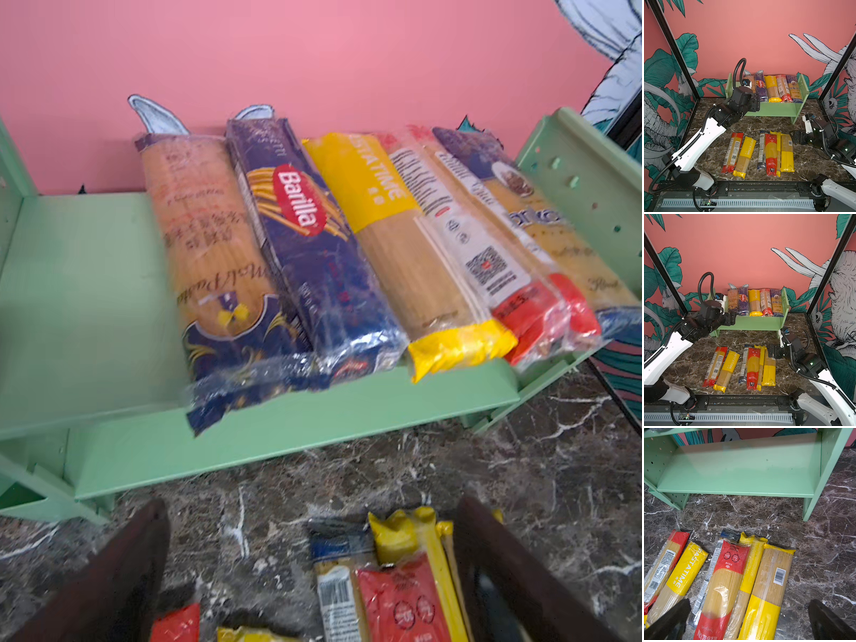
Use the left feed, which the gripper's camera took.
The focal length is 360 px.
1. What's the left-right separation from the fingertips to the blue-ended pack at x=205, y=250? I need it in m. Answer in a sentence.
Measured left/right from the fingertips, the blue-ended pack at x=205, y=250 sits 0.07 m left.
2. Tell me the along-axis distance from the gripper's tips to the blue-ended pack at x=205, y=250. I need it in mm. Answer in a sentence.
In the pointing direction, the distance still to close between the jaws and the blue-ended pack at x=205, y=250 is 177 mm.
